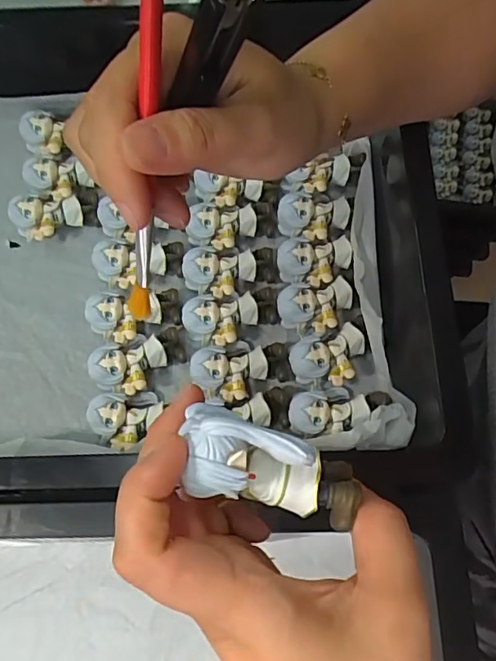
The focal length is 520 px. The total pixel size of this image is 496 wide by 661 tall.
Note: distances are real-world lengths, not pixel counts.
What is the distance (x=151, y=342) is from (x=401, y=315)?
0.17 meters

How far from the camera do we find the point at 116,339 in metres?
0.35

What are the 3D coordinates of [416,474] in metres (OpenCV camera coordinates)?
(0.082, 0.070, 0.256)

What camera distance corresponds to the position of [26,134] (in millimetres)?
390

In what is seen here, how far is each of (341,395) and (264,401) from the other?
54 millimetres

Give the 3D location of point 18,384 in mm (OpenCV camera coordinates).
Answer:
(-158, 37, 357)

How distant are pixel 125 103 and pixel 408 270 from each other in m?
0.25

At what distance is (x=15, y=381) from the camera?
0.36 m

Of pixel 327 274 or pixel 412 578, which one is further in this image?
pixel 327 274

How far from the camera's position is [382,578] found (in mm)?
155

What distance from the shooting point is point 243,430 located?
160mm

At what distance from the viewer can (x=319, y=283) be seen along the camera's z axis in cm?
36.1

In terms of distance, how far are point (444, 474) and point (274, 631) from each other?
141mm

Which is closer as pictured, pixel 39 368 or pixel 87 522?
pixel 87 522

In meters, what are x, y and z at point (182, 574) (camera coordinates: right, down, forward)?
(-0.018, 0.067, 0.143)

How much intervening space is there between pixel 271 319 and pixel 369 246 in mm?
84

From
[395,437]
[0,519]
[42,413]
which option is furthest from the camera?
[42,413]

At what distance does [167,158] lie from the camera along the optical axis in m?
0.16

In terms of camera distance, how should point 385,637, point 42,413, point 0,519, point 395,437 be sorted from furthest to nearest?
1. point 42,413
2. point 395,437
3. point 0,519
4. point 385,637

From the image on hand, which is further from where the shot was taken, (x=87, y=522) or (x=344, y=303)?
(x=344, y=303)

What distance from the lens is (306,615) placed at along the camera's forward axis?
0.15 meters

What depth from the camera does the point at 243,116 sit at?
170 millimetres
